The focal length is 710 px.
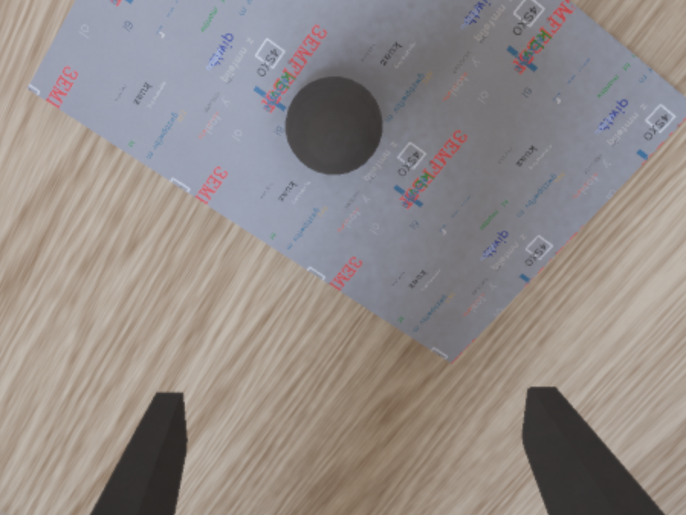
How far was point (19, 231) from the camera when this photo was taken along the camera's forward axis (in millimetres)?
349

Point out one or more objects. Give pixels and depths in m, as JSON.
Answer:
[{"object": "book", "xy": [382, 14], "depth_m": 0.288}, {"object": "ball", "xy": [333, 126], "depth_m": 0.268}]

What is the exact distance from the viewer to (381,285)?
1.125 ft

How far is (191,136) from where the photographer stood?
1.016 feet

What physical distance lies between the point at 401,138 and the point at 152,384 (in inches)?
7.67

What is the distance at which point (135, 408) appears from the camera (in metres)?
0.396

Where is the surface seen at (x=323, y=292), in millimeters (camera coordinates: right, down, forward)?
(-10, 18, 366)

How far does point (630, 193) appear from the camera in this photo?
13.55 inches

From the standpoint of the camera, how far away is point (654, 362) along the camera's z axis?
15.22 inches

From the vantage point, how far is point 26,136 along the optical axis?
327 mm

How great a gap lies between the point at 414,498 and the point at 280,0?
29.3 cm

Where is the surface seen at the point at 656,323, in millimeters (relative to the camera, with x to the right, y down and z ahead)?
(162, 34, 376)

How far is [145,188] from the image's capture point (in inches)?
13.37
